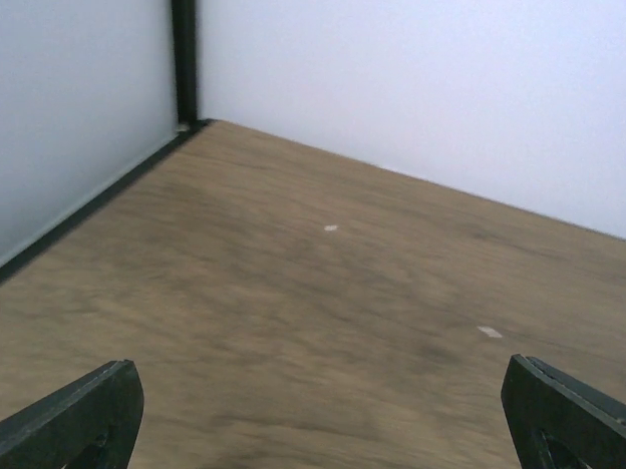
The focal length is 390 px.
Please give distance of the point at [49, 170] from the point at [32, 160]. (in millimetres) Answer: 23 mm.
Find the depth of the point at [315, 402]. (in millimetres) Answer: 269 mm.
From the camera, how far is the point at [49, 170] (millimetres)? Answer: 397 mm.
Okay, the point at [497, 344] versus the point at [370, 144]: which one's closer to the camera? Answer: The point at [497, 344].
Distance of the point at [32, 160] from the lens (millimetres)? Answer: 374 mm.
